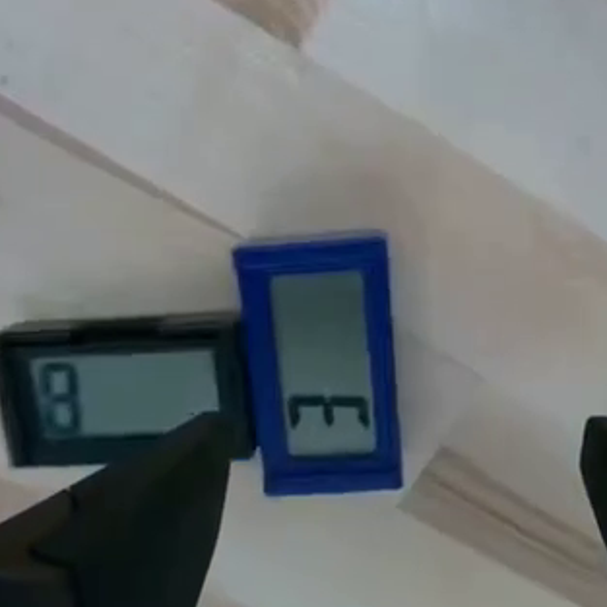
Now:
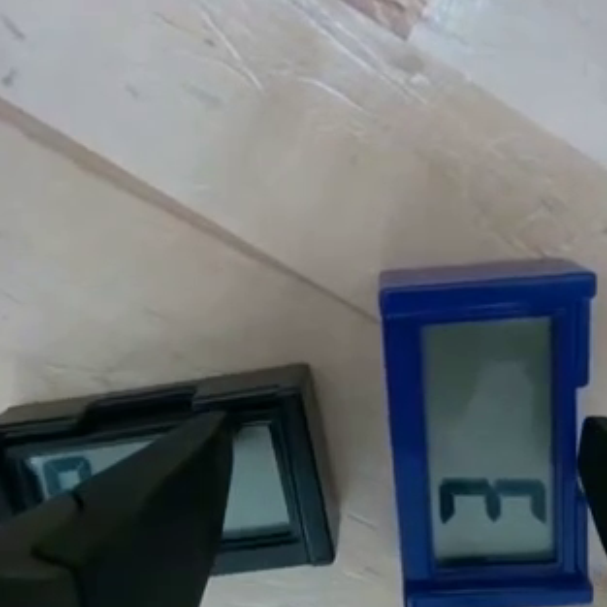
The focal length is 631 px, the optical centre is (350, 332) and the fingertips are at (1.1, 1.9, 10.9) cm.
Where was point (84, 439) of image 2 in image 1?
[72, 348]
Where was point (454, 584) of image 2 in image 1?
[303, 473]
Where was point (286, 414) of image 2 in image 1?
[225, 343]
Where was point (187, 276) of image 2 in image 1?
[139, 228]
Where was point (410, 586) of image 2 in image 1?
[269, 475]
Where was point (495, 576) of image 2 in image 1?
[333, 468]
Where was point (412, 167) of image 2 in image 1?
[305, 144]
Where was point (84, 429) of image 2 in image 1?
[73, 341]
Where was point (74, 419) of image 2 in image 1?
[66, 334]
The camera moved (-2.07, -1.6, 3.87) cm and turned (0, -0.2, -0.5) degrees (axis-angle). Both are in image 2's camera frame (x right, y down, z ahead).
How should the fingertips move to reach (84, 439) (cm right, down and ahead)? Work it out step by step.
Match in image 1: (72, 348)
Lens distortion: small
Corrected for the turn = (72, 348) rotated by (0, 0.2, 0.5) degrees = (74, 346)
Shift in y = 346 - 439 = -93 px
Pixels from centre = 346 - 332 = 14 px
Depth = (focal length * move down - pixels from centre * move ahead) / shift = (631 * (-1.6) - 14 * 3.87) / (-93) = (-1009.6 - 54.18) / (-93) = -1063.78 / (-93) = 11.4 cm
Right of the camera = (x - centre x) * depth / focal length = (84 - 350) * 11.4 / 631 = -4.8 cm
Down from the camera = (y - centre y) * depth / focal length = (439 - 332) * 11.4 / 631 = 1.9 cm
From the fingertips = (right, down, depth) - fingertips = (-4.8, 1.9, 11.4) - (1.1, 1.9, 10.9) = (-5.9, 0.0, 0.5) cm
Between the fingers? no
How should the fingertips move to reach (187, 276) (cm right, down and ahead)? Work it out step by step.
Match in image 1: (139, 228)
Lens distortion: small
Corrected for the turn = (139, 228) rotated by (0, 0.2, 0.5) degrees = (142, 226)
Shift in y = 226 - 276 = -50 px
Pixels from centre = 226 - 332 = -106 px
Depth = (focal length * move down - pixels from centre * move ahead) / shift = (631 * (-1.6) - (-106) * 3.87) / (-50) = (-1009.6 - (-410.22)) / (-50) = -599.38 / (-50) = 12.0 cm
Right of the camera = (x - centre x) * depth / focal length = (187 - 350) * 12.0 / 631 = -3.1 cm
Down from the camera = (y - centre y) * depth / focal length = (276 - 332) * 12.0 / 631 = -1.1 cm
From the fingertips = (right, down, depth) - fingertips = (-3.1, -1.1, 12.0) - (1.1, 1.9, 10.9) = (-4.2, -3.0, 1.1) cm
Between the fingers? no
